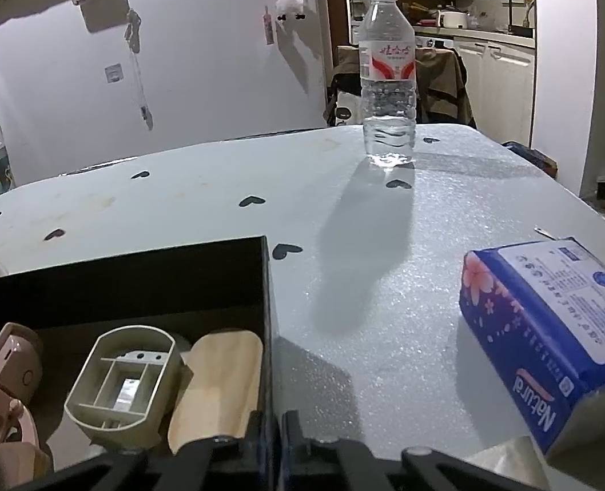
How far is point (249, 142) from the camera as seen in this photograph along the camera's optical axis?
0.64 metres

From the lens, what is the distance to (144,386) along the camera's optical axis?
0.601 feet

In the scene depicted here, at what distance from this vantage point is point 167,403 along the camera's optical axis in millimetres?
180

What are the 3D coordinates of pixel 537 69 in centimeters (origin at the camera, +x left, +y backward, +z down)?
(-107.7, -164.1, -85.5)

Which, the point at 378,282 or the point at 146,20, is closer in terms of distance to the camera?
the point at 378,282

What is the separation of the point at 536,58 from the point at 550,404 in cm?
201.2

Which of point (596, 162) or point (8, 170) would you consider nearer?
point (8, 170)

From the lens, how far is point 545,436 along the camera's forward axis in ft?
0.53

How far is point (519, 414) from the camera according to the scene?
187 mm

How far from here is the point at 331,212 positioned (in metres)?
0.40

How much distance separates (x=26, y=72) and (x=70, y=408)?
1.43 m

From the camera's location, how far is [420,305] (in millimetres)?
270

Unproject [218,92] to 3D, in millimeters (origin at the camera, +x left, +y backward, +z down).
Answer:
(257, -1278, -494)

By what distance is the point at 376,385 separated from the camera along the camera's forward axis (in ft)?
0.70

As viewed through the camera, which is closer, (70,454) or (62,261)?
(70,454)

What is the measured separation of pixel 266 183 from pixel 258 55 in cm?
92.5

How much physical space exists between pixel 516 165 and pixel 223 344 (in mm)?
455

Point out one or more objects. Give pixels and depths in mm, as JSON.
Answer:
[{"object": "white table", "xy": [382, 273], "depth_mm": 306}, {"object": "black box", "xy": [108, 276], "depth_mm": 224}]
